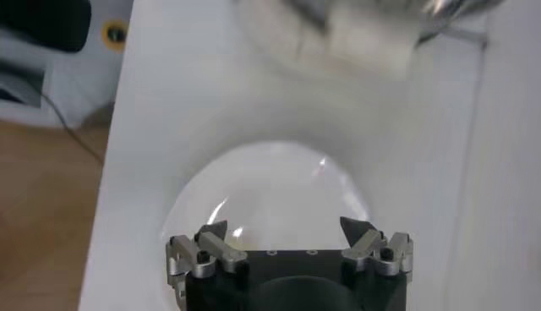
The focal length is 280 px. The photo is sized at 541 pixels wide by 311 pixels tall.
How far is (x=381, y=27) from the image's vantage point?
0.23 meters

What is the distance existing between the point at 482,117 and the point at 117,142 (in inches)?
23.73

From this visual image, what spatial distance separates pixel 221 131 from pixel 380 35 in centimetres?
24.2

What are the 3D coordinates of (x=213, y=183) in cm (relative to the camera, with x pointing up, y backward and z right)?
(-3.4, -38.2, -8.2)

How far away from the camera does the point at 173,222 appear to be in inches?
14.46

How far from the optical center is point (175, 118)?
382 millimetres

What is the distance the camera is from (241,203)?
40.2 centimetres

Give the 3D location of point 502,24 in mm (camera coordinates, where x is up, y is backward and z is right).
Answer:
(246, -511, 421)

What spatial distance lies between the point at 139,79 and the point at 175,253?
0.29 metres

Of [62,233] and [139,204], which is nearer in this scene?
[139,204]

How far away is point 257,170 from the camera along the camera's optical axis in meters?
0.40

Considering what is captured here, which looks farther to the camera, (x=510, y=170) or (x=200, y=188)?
(x=510, y=170)

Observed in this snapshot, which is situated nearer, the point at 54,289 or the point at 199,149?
the point at 199,149

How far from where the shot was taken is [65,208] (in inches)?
39.89

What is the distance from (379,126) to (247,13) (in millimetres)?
267

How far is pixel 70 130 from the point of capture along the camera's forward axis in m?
1.00

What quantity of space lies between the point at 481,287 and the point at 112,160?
2.169ft

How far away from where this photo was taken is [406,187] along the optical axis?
1.556 feet

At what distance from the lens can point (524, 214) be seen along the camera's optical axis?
53.7 cm

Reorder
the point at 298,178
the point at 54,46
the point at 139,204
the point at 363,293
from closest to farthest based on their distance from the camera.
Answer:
the point at 363,293 < the point at 139,204 < the point at 298,178 < the point at 54,46

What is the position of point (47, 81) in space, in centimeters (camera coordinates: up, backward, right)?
(21.8, -78.6, -63.9)

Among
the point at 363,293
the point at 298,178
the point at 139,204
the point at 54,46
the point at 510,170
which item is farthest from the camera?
the point at 54,46

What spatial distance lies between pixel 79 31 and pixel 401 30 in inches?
34.41
